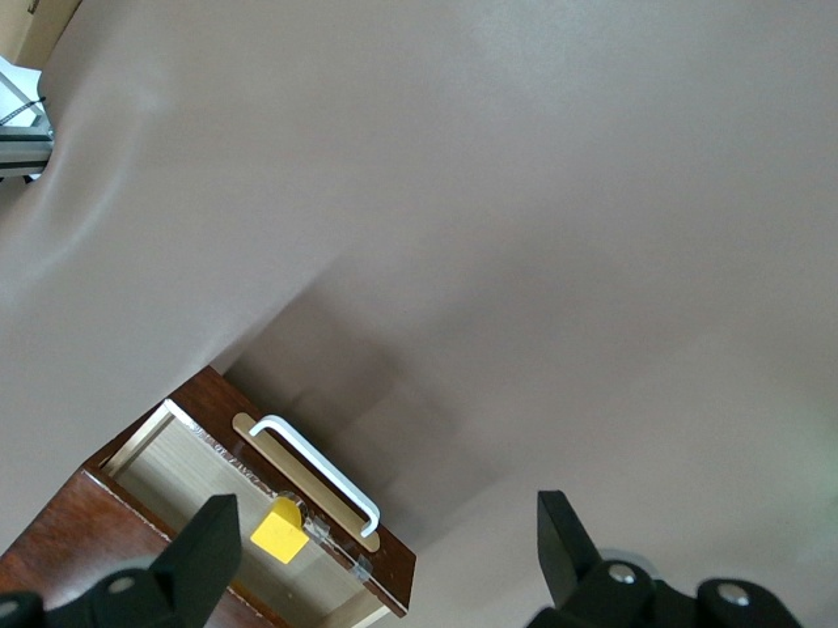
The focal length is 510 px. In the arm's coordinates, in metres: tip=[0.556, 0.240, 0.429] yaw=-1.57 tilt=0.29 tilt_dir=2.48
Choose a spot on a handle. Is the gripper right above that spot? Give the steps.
Handle: pixel (271, 421)
Spot straight below the gripper: (477, 242)
Offset right in the image ≈ -0.189 m
Offset up in the image ≈ -0.155 m
Image right, in the arm's axes = (cos(yaw), sin(yaw)) = (cos(-1.57), sin(-1.57)) = (0.001, -1.000)
Image up, in the arm's axes = (-sin(yaw), cos(yaw)) = (1.000, 0.001)
Move = offset right × image right + offset up × image up = -0.189 × (0.001, -1.000) + (-0.155) × (1.000, 0.001) = (-0.155, 0.189) m
New position = tip + move = (0.556, 0.240) + (-0.155, 0.189) = (0.401, 0.429) m
Distance to move = √((-0.155)² + 0.189²) = 0.244 m
Lined up (within 0.02 m)? 0.244 ≥ 0.02, so no
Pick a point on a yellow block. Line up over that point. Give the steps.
Yellow block: pixel (280, 535)
Spot straight below the gripper: (477, 242)
Offset right in the image ≈ -0.182 m
Offset up in the image ≈ -0.276 m
Image right, in the arm's axes = (cos(yaw), sin(yaw)) = (cos(-1.57), sin(-1.57)) = (0.001, -1.000)
Image up, in the arm's axes = (-sin(yaw), cos(yaw)) = (1.000, 0.001)
Move = offset right × image right + offset up × image up = -0.182 × (0.001, -1.000) + (-0.276) × (1.000, 0.001) = (-0.276, 0.182) m
New position = tip + move = (0.556, 0.240) + (-0.276, 0.182) = (0.280, 0.422) m
Distance to move = √((-0.276)² + 0.182²) = 0.331 m
Lined up to begin with (within 0.02 m)? 0.331 ≥ 0.02, so no
